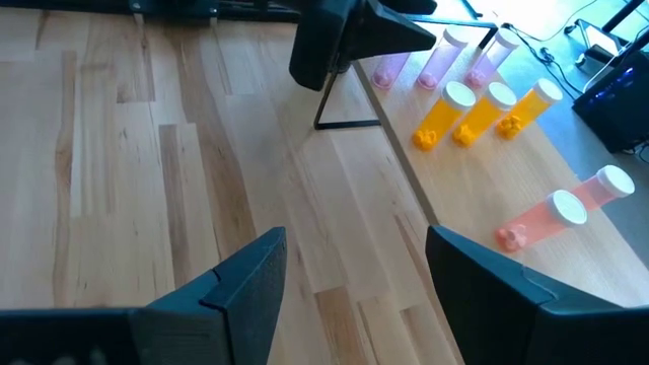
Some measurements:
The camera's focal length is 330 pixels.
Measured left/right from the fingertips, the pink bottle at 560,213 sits 5.8 inches right.
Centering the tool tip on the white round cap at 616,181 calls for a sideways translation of 8.3 inches right.
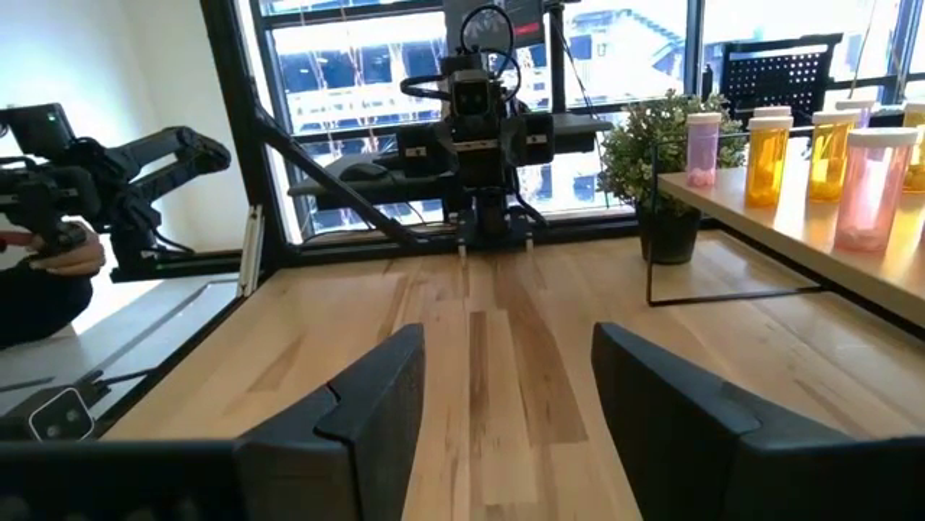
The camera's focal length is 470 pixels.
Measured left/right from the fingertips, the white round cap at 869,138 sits 7.1 inches right.
